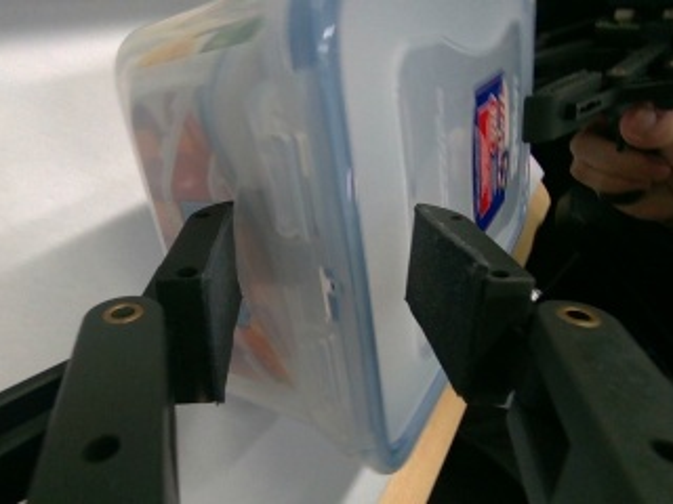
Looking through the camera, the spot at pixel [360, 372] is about 110 mm away.
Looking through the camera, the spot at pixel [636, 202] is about 295 mm away.
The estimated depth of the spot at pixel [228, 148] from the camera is 105 mm.
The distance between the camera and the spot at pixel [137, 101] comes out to 125 mm.
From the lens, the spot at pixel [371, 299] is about 108 mm away.
